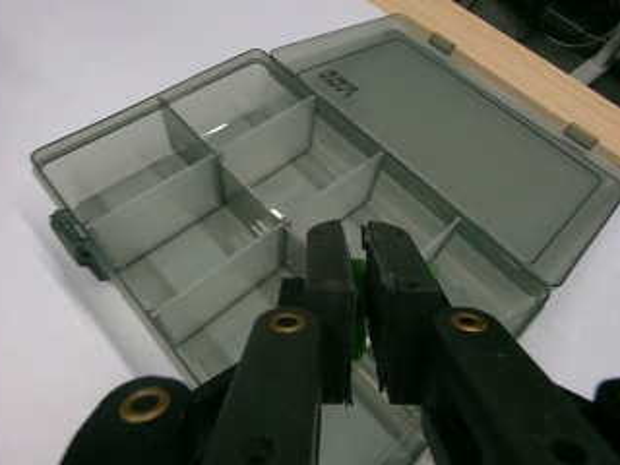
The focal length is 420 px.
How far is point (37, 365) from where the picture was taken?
0.594ft

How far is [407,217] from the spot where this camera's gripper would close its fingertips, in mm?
129

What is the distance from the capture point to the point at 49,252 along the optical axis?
0.21m

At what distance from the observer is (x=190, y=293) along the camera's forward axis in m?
0.16

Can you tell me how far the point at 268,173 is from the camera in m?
0.24

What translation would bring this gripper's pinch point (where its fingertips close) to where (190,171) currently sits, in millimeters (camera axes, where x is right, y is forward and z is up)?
(-65, 78, 34)

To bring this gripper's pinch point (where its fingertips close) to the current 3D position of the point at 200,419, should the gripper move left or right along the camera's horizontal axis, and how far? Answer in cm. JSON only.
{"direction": "left", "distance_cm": 2.8}

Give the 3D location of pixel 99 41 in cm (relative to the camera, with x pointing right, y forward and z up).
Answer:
(-14.4, 28.8, 13.1)

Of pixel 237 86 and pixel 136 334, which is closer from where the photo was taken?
pixel 136 334

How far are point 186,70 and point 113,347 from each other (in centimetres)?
18.5

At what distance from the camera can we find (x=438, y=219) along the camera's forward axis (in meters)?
0.22

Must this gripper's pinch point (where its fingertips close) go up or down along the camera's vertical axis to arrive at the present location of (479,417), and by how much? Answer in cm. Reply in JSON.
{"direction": "down", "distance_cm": 1.8}

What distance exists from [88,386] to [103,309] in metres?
0.03

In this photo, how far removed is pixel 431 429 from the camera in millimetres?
73

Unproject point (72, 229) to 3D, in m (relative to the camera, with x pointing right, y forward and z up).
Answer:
(-0.098, 0.176, 0.001)

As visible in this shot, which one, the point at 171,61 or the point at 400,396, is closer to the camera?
the point at 400,396

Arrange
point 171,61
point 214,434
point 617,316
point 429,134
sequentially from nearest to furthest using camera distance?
point 214,434 → point 617,316 → point 429,134 → point 171,61

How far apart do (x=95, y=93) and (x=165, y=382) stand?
254 millimetres

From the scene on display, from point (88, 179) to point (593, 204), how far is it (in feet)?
0.92

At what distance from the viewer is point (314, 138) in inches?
9.67

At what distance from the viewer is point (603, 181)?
25.4cm

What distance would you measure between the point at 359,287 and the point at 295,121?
14.5 centimetres

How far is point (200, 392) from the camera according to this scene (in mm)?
67

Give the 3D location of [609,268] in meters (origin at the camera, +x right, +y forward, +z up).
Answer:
(0.167, 0.229, -0.020)

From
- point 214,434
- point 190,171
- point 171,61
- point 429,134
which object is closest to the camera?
point 214,434

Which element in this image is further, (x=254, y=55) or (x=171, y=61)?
(x=171, y=61)

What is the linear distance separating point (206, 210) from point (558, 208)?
0.647 feet
